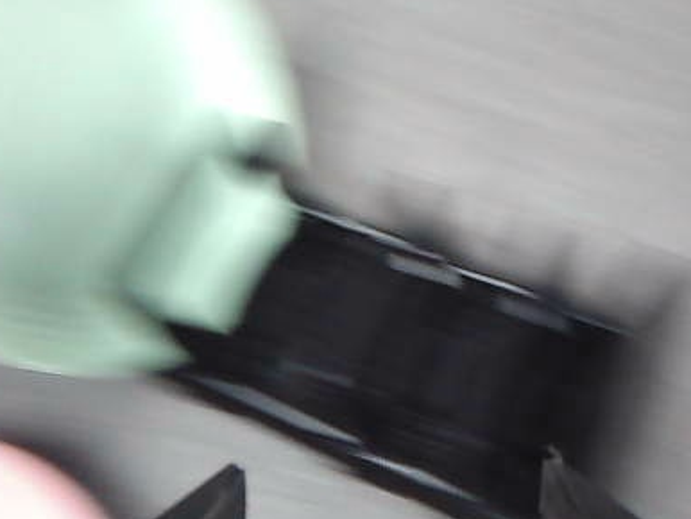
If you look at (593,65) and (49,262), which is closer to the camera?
(49,262)

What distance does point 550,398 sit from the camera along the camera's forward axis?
1.134ft

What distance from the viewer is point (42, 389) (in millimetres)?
379

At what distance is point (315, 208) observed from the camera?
0.409m

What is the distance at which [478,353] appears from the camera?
0.361 m

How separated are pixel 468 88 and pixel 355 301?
156 millimetres

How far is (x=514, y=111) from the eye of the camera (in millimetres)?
453

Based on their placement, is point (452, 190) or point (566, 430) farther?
point (452, 190)

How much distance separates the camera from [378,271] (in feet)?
1.285

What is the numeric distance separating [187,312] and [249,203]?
64 millimetres

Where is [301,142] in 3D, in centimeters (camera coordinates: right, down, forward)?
(-2.4, -6.4, 44.8)

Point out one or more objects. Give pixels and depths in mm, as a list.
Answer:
- rack [432, 355]: 361 mm
- green plate [17, 120]: 342 mm

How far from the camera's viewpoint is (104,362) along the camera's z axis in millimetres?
336

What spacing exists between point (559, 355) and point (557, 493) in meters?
0.263

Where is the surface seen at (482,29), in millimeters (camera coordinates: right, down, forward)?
(82, -138, 489)

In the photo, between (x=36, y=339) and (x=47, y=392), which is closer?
(x=36, y=339)

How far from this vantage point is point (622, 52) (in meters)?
0.473

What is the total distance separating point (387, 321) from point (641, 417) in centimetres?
12.2
